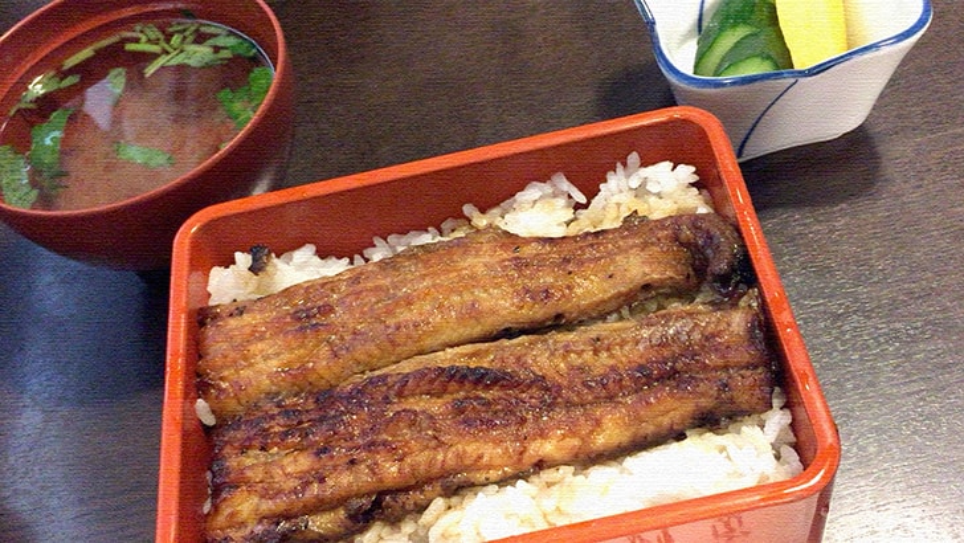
Q: Under 0.17 meters from the camera, the point at (310, 462)?
A: nope
Q: Work out how much farther the point at (19, 313) lies from the camera than the point at (497, 337) does. [m] Round it. Just the number.
A: 0.06
Q: How much distance lies between the point at (497, 337) and the point at (310, 462), point to point? [m] Round it. Just the number.
A: 0.06
Q: What's the camera depth reading for the point at (391, 203)? [m] Round it. Just the number.
A: 0.33
Q: Is the grilled eel fillet @ (448, 301) less than 0.2 meters away from where the picture was taken?
A: nope
